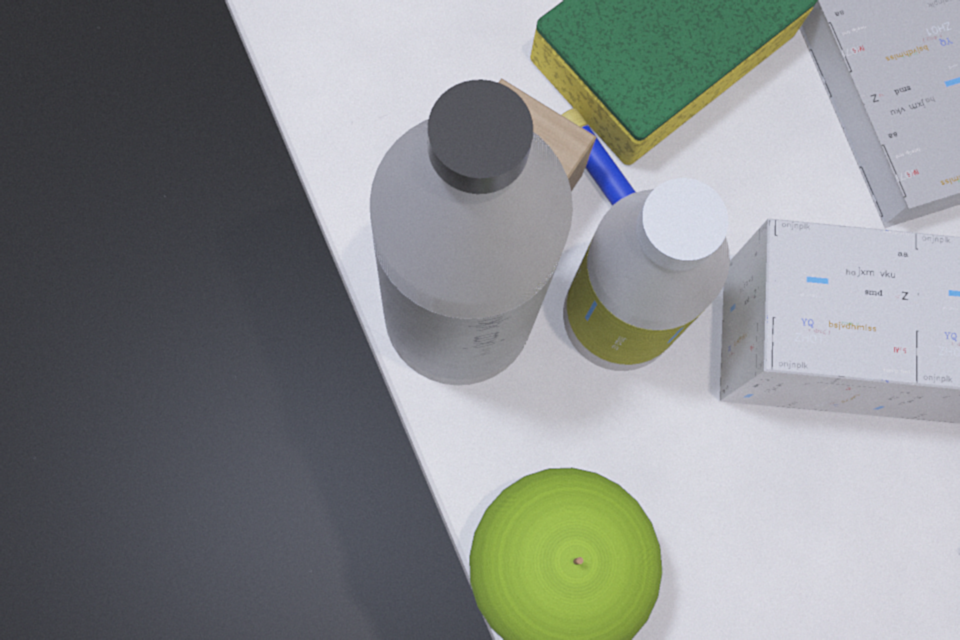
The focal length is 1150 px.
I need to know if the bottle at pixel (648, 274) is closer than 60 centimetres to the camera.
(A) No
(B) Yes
B
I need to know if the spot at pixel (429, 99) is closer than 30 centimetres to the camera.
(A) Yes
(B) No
B
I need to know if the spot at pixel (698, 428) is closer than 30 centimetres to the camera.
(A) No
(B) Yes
A
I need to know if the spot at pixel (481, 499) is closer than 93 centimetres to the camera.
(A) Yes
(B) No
A
